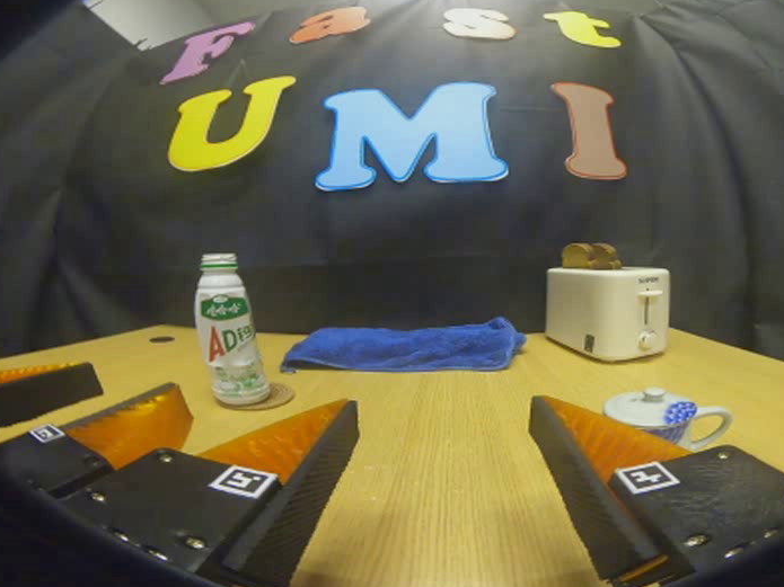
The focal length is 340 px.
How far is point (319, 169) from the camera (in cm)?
64.3
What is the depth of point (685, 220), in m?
0.57
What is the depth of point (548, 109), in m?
0.61
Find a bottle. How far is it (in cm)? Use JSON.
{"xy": [220, 303], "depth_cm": 29.6}
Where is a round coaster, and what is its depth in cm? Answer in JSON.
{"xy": [280, 397], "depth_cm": 36.1}
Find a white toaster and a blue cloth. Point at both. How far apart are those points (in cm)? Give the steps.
White toaster: pixel (606, 309), depth ≈ 44.9 cm
Blue cloth: pixel (466, 346), depth ≈ 53.2 cm
Difference in the image plane ≈ 21.3 cm
Depth difference = 53.2 − 44.9 = 8.3 cm
Total distance = √(difference in the image plane² + depth difference²) = √(21.3² + 8.3²) = 22.9 cm
